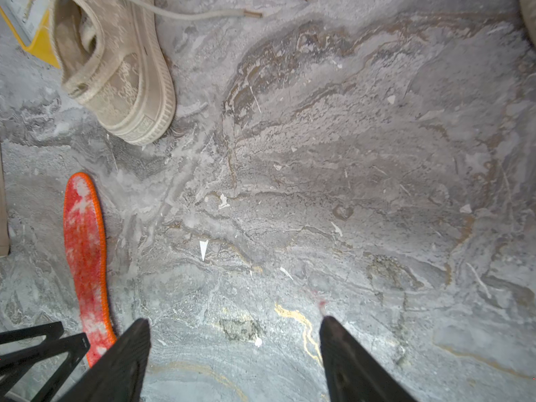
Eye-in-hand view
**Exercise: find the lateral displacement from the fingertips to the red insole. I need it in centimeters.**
left 19.3

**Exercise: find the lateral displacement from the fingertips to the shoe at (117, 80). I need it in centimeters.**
left 10.5

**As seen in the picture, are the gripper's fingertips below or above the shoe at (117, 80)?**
below

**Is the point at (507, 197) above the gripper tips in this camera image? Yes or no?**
yes

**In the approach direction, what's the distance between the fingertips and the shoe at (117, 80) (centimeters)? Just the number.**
15.7

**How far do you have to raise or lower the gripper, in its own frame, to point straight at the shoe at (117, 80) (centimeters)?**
up 8.7

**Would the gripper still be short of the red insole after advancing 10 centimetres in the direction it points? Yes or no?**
yes

